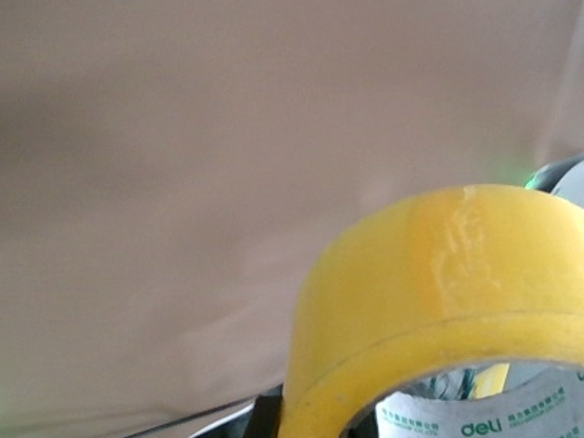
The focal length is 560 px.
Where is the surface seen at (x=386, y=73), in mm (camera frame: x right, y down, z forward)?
(109, -168, 636)

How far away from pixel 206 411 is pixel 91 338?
251 mm

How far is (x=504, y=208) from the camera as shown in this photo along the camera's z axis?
142 millimetres

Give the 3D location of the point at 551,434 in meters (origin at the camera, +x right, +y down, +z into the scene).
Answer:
(0.085, 0.071, 0.173)

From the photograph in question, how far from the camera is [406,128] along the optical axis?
698 millimetres

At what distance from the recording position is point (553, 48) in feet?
2.448

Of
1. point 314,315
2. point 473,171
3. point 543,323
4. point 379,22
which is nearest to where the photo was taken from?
point 543,323

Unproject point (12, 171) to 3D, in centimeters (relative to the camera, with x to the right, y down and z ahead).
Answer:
(-24.0, -4.1, 50.7)

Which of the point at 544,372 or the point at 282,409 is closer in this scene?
the point at 282,409

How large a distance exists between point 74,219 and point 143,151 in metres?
0.093

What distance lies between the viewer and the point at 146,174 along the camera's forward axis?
569 millimetres

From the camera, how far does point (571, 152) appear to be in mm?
916

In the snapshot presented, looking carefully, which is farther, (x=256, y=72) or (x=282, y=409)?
(x=256, y=72)

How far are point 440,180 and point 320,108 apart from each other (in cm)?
25.6

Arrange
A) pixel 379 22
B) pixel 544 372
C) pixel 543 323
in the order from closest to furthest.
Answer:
1. pixel 543 323
2. pixel 544 372
3. pixel 379 22

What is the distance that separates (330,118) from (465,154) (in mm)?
255

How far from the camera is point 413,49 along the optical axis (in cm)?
63.5

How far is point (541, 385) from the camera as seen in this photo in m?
0.187

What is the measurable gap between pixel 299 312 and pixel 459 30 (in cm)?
58.5

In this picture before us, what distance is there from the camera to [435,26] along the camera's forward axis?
63.1cm

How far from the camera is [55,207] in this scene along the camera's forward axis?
545mm

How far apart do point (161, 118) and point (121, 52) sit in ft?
0.239

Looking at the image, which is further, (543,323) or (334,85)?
(334,85)
